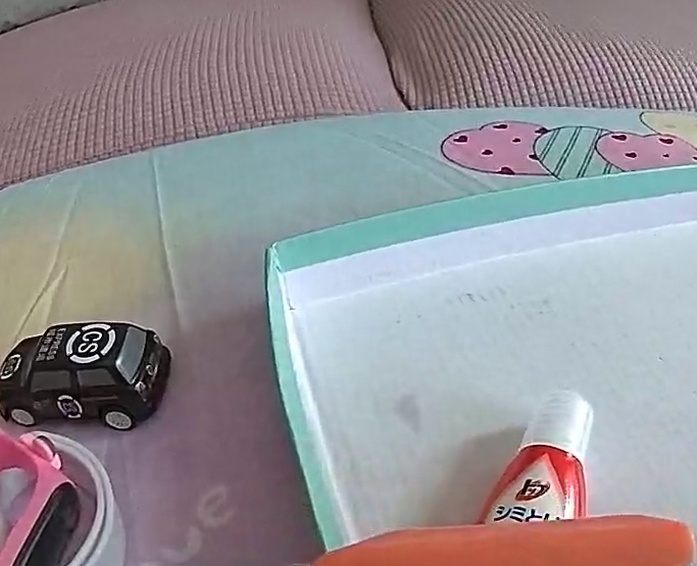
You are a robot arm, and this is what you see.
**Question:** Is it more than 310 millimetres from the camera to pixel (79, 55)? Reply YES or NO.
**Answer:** YES.

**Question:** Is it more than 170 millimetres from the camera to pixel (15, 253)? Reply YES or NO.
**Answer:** YES.

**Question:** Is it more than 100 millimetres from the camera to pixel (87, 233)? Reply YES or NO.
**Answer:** YES.

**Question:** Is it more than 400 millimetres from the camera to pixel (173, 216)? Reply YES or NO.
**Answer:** NO.

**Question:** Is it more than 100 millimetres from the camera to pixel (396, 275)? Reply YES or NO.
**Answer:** YES.

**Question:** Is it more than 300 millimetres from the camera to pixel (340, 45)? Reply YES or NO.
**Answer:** YES.

